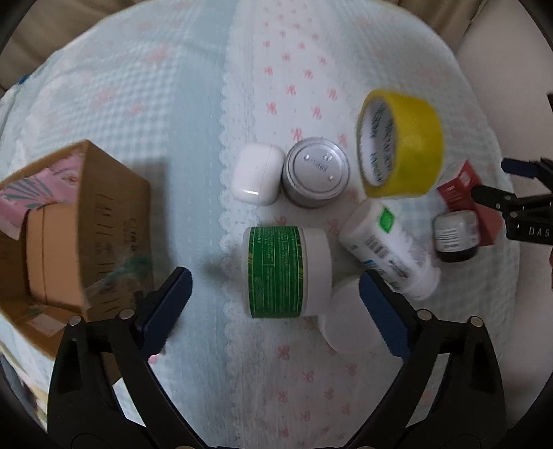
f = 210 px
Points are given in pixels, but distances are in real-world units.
What is the direct line distance between the spot at column 128, row 258 and the spot at column 167, row 357? Somewhere around 11.3cm.
What is the direct line distance between the spot at column 375, row 281 and the spot at column 302, row 345? Somewhere around 11.9cm.
What is the direct line distance between the spot at column 343, row 361 and the spot at column 194, row 58? Somewhere around 39.9cm.
